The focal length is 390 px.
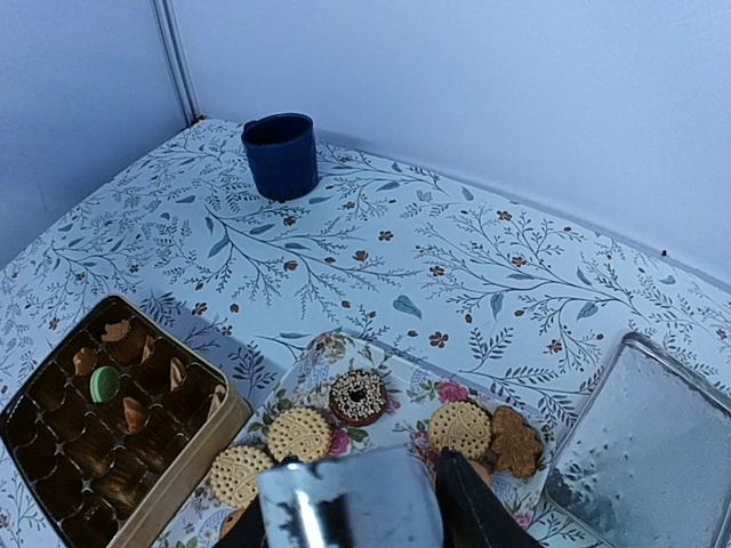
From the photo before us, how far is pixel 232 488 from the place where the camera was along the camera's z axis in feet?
0.761

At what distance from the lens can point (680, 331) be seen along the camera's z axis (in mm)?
310

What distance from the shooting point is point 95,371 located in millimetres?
263

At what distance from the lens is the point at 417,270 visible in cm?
38.9

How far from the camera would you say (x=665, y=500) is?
205 millimetres

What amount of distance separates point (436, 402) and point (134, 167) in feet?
2.060

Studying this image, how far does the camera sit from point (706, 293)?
337 millimetres

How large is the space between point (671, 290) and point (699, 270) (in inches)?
3.92

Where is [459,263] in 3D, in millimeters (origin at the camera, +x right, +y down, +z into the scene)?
(96, -9, 393)

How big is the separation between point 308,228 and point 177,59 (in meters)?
0.524

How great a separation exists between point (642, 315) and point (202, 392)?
0.416 m

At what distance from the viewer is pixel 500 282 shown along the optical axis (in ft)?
1.221

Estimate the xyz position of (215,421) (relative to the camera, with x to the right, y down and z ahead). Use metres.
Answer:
(-0.102, 0.101, 0.235)

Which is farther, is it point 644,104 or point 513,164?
point 513,164

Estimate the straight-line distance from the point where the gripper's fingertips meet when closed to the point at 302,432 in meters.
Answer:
0.191

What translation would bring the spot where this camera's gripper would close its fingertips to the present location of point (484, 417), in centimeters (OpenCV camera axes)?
(8.6, 5.5, 17.2)

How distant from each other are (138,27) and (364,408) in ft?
2.476

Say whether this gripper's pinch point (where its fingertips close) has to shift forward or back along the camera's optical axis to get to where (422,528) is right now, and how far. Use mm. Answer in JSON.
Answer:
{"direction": "back", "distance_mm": 31}

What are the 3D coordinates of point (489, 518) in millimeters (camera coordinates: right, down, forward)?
(23, 47, 61)

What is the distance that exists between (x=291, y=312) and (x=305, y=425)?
0.121 m

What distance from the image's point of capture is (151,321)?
287 millimetres

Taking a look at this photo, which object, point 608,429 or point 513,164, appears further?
point 513,164

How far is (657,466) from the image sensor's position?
0.742 feet

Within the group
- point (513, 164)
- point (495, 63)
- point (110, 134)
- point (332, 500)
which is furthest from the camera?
point (110, 134)

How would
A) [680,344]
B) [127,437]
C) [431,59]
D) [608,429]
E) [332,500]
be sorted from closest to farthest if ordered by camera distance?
1. [332,500]
2. [127,437]
3. [608,429]
4. [680,344]
5. [431,59]

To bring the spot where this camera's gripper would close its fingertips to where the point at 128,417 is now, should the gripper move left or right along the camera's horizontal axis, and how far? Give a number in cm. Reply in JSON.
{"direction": "left", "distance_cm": 17.9}
